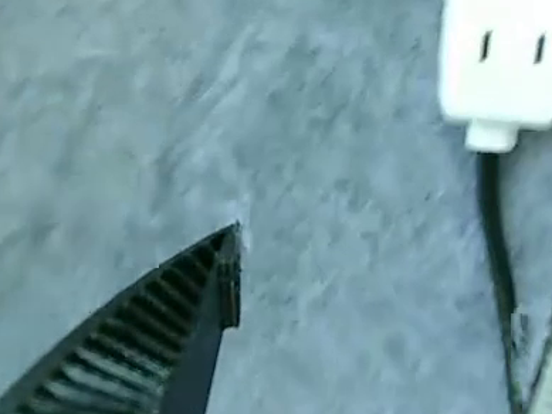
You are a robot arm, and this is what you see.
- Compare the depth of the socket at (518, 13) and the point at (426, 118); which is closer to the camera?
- The socket at (518, 13)
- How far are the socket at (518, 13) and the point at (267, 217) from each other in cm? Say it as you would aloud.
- Nine centimetres
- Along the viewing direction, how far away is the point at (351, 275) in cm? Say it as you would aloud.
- Nineteen centimetres
